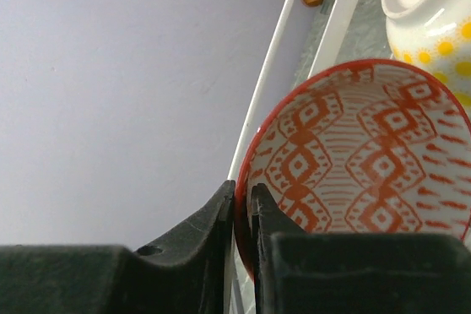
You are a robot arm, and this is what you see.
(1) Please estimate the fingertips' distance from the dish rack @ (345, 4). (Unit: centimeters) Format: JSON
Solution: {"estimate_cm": 14.3}
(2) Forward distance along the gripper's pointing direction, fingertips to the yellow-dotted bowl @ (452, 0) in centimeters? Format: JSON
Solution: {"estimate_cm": 5.7}
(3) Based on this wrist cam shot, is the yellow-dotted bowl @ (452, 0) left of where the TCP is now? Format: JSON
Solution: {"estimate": false}
